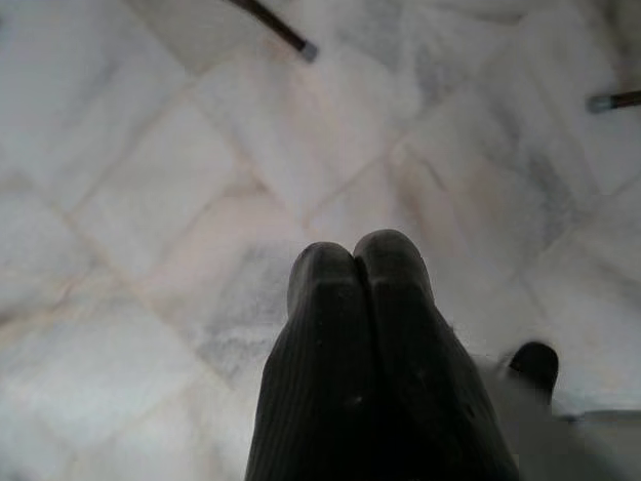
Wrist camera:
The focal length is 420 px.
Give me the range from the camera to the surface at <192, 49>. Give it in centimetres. 65.0
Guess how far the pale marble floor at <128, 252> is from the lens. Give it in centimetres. 64.3
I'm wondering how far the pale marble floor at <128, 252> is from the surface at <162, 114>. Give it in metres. 0.221
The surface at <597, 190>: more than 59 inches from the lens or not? no
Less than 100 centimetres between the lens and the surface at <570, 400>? yes
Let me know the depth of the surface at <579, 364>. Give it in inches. 24.8
